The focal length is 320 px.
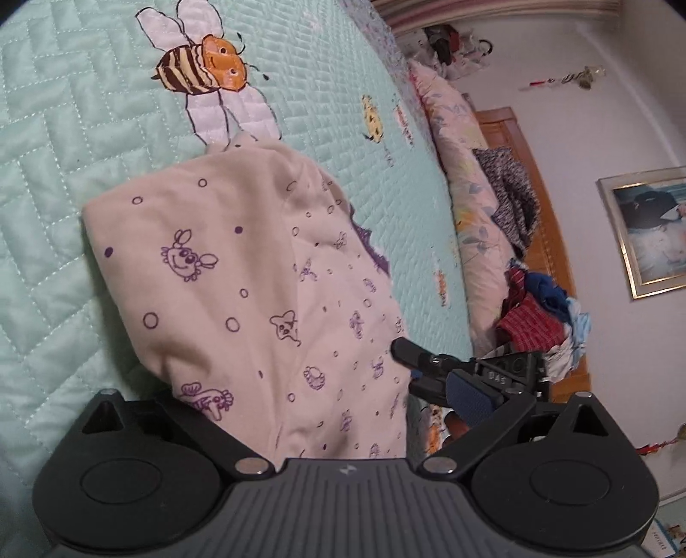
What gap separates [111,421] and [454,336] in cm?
66.3

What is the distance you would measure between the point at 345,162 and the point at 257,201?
0.192 meters

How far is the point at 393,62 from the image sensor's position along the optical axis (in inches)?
37.89

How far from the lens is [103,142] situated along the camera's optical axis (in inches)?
3.26

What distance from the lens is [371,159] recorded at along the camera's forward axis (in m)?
0.373

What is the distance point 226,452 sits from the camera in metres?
0.067

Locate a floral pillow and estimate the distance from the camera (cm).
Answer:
(467, 185), 116.6 cm

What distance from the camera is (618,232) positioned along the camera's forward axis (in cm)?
141.8

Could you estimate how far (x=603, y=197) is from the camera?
1489 millimetres

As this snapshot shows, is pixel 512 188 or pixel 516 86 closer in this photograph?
pixel 512 188

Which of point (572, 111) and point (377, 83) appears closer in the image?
point (377, 83)

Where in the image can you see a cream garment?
(257, 292)

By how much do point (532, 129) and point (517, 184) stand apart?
39.29 inches

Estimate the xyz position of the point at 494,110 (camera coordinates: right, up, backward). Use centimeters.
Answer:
(100.2, 127.4, -175.7)

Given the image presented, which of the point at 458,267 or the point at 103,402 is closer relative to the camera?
the point at 103,402

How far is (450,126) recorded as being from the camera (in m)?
1.269

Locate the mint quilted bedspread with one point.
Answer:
(64, 150)

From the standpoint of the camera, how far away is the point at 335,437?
17.9 cm

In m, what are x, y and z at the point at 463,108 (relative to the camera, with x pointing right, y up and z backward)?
(0.596, 0.973, -1.377)

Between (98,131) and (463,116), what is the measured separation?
165.0 centimetres
